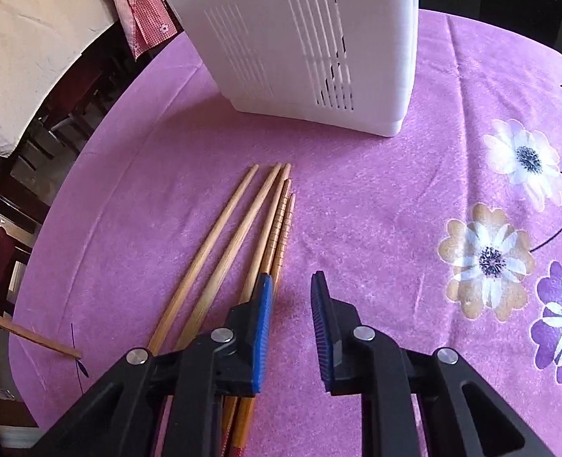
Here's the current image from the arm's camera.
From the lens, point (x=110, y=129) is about 0.267m away.
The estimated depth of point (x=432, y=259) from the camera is 0.125m.
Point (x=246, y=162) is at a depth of 0.183m.
